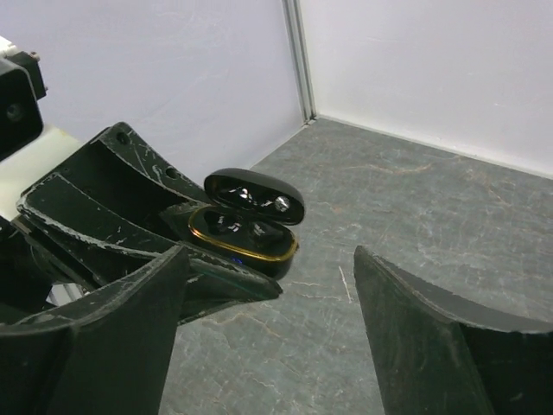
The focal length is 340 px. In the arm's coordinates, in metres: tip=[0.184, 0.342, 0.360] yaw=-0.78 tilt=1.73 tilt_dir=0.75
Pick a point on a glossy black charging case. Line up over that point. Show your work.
Glossy black charging case: at (243, 228)
Spot straight below the gripper: (277, 274)
Gap right in the picture ≈ -0.014 m
Gap up in the picture ≈ 0.020 m
Picture right, in the arm's axes = (cos(yaw), sin(yaw)) = (cos(-0.78), sin(-0.78)) = (0.711, -0.703)
Picture up, in the arm's axes = (-sin(yaw), cos(yaw)) = (0.703, 0.711)
Move = gap right × picture right + gap up × picture up = -0.014 × (0.711, -0.703) + 0.020 × (0.703, 0.711) = (0.004, 0.024) m
Target = tip + move = (0.184, 0.342) + (0.004, 0.024) = (0.188, 0.366) m
Distance to move = √(0.004² + 0.024²) = 0.024 m
Lined up to begin with (within 0.02 m)? 0.024 ≥ 0.02, so no
